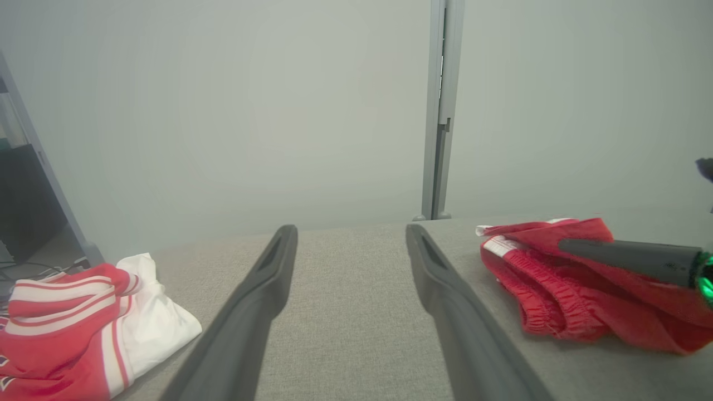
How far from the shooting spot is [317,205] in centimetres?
74.2

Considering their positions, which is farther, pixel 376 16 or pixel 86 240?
pixel 86 240

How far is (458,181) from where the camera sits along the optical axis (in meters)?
0.756

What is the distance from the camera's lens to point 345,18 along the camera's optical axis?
57.7 cm

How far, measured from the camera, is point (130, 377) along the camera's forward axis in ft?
0.691

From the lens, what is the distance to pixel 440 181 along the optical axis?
0.754 metres

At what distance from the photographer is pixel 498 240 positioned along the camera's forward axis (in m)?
0.292

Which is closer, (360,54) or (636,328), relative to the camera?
(636,328)

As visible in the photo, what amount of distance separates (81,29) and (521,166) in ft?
3.579

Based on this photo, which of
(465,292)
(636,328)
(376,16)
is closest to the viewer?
(465,292)

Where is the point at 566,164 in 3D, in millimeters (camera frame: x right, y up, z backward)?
(583, 138, -748)

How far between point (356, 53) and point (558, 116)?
54.4 cm

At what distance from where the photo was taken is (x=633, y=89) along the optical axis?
674 mm

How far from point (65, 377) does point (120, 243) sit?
70.5 centimetres

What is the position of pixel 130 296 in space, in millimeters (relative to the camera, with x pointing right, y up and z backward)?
(-258, -94, -302)

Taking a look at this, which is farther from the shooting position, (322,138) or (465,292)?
(322,138)

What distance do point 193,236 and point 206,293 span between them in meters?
0.508

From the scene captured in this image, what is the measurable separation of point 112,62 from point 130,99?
8.0 cm

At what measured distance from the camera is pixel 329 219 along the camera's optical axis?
76.0cm

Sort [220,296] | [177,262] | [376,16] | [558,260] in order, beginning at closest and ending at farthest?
[558,260] → [220,296] → [177,262] → [376,16]

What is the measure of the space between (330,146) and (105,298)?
1.723 feet

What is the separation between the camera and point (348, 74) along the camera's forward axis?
622 mm

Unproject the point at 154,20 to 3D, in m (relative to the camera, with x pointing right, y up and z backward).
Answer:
(-0.424, 0.405, -0.543)
